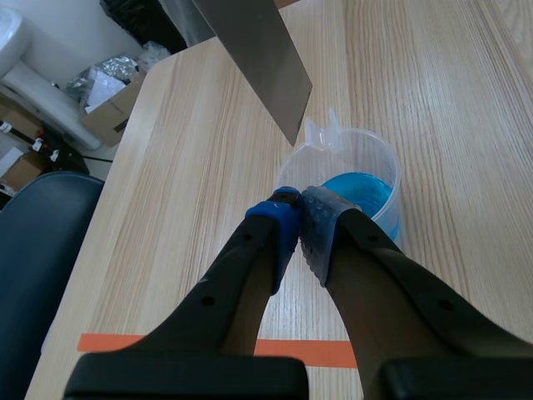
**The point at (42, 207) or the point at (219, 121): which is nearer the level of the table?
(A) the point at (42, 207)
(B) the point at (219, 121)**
(B) the point at (219, 121)

